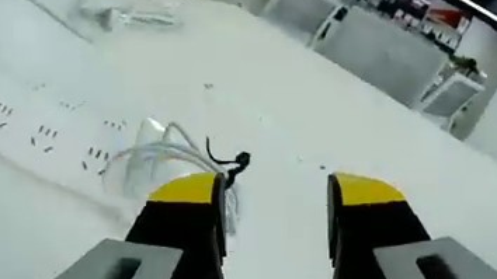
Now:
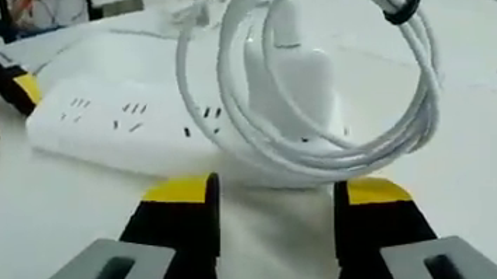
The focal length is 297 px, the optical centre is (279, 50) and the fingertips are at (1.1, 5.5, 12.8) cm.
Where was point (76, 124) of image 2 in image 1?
[1, 129]
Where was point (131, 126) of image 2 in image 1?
[45, 147]
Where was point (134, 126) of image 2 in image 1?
[47, 148]
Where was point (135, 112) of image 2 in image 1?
[48, 135]
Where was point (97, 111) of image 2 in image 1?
[17, 121]
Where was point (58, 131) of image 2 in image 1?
out of view
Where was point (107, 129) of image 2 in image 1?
[26, 142]
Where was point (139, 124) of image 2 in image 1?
[51, 147]
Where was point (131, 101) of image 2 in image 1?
[45, 124]
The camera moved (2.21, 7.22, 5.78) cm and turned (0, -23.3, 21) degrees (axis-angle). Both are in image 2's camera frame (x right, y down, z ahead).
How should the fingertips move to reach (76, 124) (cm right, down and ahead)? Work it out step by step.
Match in image 1: (1, 129)
Lens distortion: too large to triangulate
Depth by eye ≈ 14.8 cm
Right of the camera ≈ -12.5 cm
Down from the camera ≈ 4.6 cm
Offset = (right, down, depth) - fingertips = (-12.5, 4.6, 14.8) - (1.1, 5.5, 12.8) = (-13.6, -0.9, 2.0) cm
Between the fingers? no
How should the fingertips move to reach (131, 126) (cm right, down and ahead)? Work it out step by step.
Match in image 1: (45, 147)
Lens distortion: too large to triangulate
Depth by eye ≈ 14.7 cm
Right of the camera ≈ -8.3 cm
Down from the camera ≈ 4.3 cm
Offset = (right, down, depth) - fingertips = (-8.3, 4.3, 14.7) - (1.1, 5.5, 12.8) = (-9.4, -1.2, 1.9) cm
Between the fingers? no
